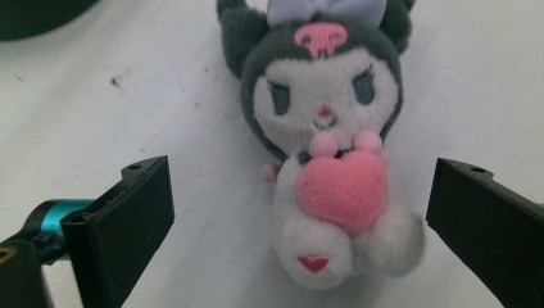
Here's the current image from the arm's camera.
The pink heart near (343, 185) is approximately 1 inch in width.
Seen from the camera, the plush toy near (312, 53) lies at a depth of 4 inches.
